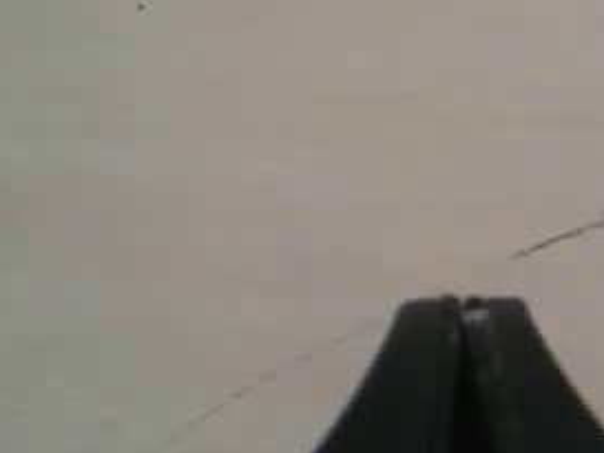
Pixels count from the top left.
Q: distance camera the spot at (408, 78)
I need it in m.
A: 0.464m
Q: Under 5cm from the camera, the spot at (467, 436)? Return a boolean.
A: False
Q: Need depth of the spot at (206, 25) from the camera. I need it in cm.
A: 51.4cm
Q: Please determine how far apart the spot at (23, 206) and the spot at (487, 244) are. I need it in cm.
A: 17.4cm
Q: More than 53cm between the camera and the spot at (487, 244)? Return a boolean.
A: False
